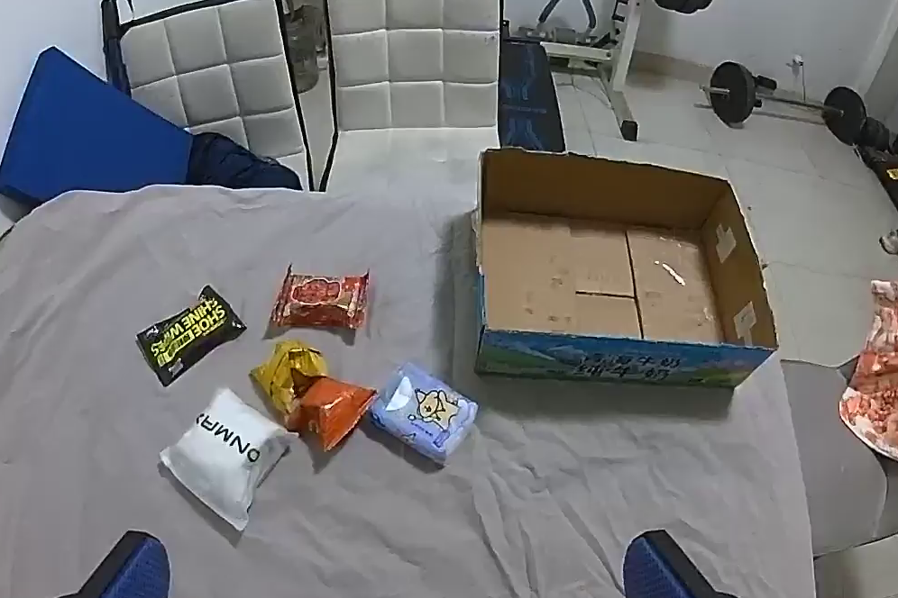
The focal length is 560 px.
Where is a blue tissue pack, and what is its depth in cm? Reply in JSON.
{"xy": [418, 408], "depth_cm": 54.3}
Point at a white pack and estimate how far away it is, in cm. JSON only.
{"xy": [233, 445], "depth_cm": 50.2}
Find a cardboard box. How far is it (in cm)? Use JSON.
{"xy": [614, 270], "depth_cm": 64.2}
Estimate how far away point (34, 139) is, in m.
0.713
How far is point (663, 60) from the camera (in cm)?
200.1
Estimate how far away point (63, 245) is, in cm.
67.9
